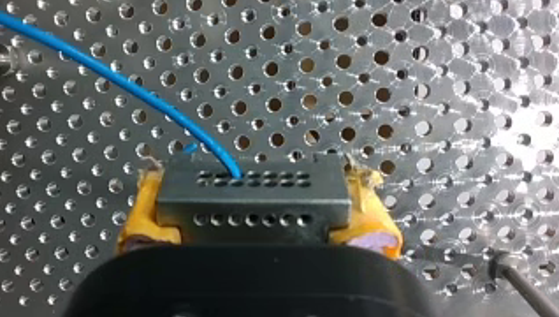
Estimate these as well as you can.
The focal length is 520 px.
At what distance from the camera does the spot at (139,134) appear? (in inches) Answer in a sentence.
It's about 12.1 in away.
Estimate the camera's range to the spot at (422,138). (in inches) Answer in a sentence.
That's 11.4 in.
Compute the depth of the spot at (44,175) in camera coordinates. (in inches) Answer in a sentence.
The spot at (44,175) sits about 12.5 in away.
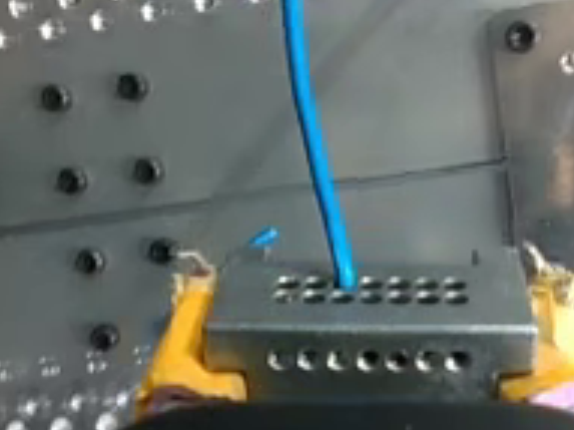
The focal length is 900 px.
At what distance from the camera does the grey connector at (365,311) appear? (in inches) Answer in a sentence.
It's about 4.7 in away.
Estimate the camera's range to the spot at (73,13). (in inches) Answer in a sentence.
That's 13.4 in.
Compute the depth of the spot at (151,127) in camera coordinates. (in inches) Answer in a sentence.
The spot at (151,127) sits about 13.3 in away.
